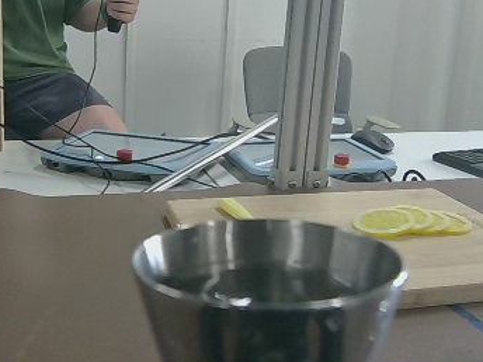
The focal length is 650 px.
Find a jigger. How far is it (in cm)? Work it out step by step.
Position in the image: (271, 313)
Opposite edges: (157, 344), (379, 344)
Apparent span = 379 - 157 = 222 px
Actual span ≈ 6.7 cm
Depth = focal length × actual span / apparent span = 650 × 6.7 / 222 = 19.6 cm
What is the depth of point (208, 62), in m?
2.767
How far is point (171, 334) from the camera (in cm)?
19.6
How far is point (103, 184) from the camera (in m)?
1.115
